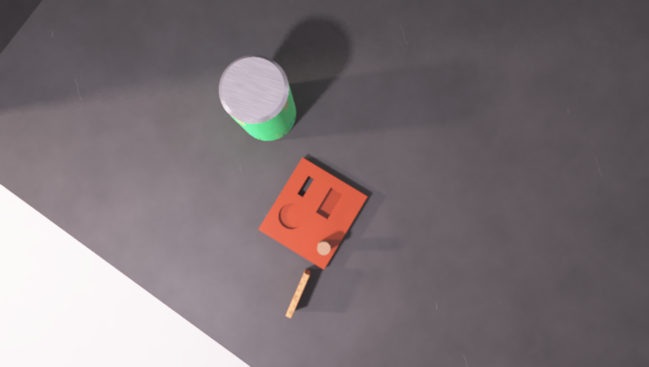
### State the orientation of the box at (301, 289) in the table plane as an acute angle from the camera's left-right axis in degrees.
66

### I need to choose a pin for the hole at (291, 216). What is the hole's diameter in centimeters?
3.3

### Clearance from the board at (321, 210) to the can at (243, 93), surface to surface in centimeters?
3.8

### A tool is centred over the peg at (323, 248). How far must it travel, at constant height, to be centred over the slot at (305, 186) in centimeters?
8.0

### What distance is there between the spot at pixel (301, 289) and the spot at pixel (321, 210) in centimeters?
10.3

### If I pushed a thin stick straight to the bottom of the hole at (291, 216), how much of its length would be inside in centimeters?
0.5

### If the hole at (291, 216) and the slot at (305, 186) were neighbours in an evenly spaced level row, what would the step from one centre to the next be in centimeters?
4.3

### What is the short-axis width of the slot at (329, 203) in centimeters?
1.8

